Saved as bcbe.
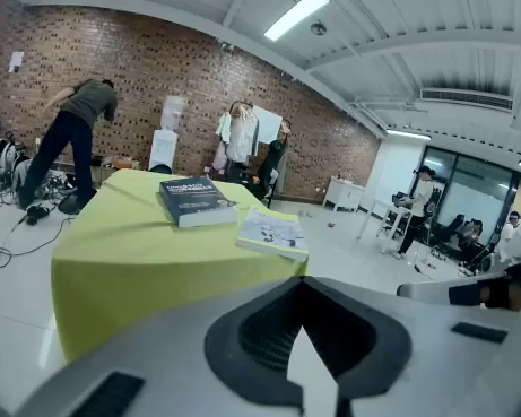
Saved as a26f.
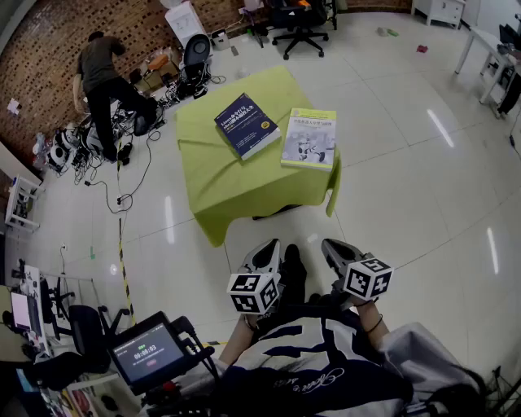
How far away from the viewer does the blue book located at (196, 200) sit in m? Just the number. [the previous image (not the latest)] 0.50
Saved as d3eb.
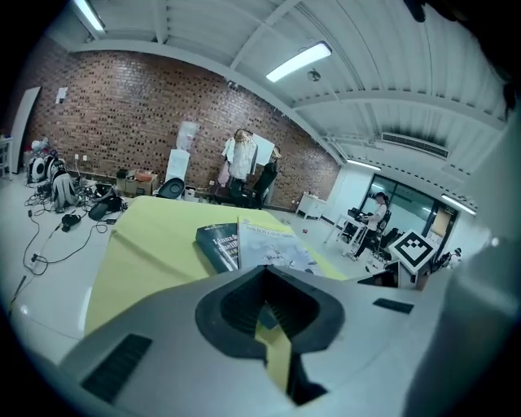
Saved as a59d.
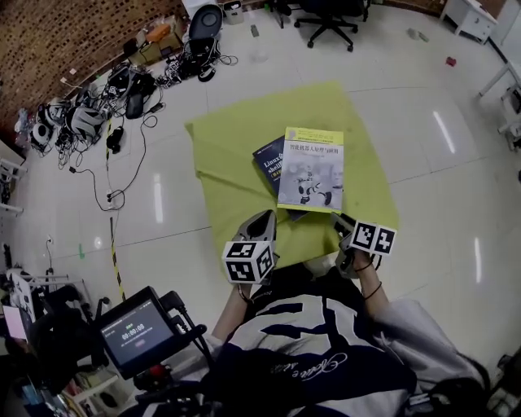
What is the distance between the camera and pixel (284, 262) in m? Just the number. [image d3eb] 0.24
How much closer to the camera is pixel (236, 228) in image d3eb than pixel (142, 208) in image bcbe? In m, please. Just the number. 0.13
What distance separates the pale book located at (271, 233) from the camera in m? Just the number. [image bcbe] 0.50
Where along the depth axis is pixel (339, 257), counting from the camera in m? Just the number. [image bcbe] 1.98
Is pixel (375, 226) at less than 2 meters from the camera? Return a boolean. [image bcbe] False
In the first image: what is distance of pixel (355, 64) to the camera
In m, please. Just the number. 2.06
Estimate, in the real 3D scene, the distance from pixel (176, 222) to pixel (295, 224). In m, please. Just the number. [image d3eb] 3.02
